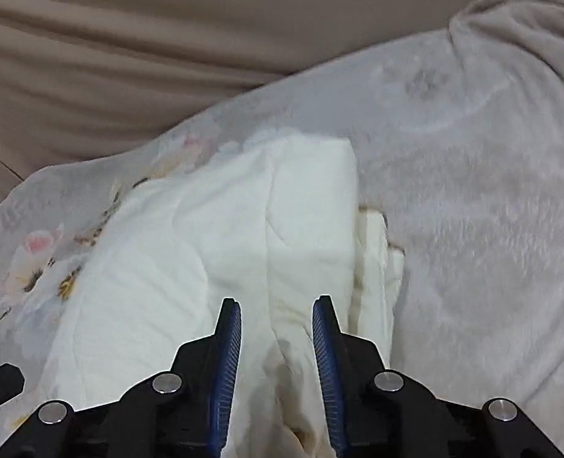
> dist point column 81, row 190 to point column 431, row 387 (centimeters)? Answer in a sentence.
Point column 431, row 387 lies at a distance from point column 81, row 190 of about 67.9 cm.
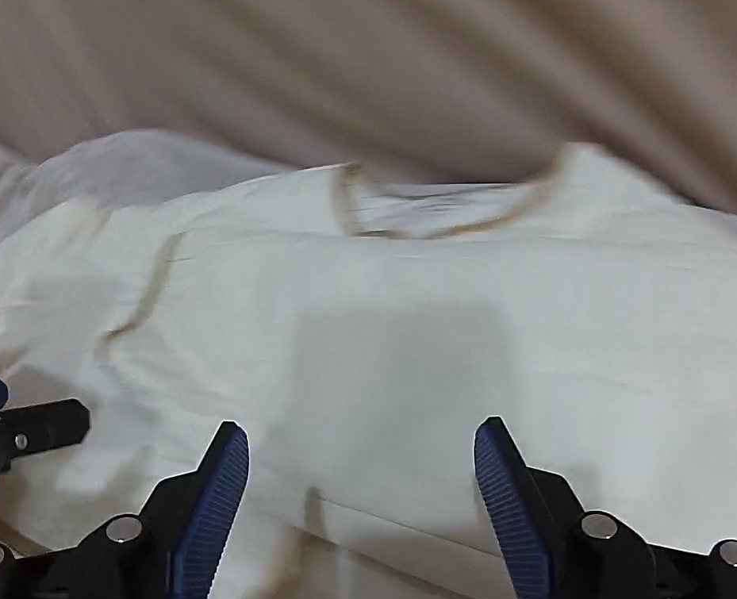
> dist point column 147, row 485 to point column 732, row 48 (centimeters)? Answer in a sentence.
Point column 732, row 48 lies at a distance from point column 147, row 485 of about 40.0 cm.
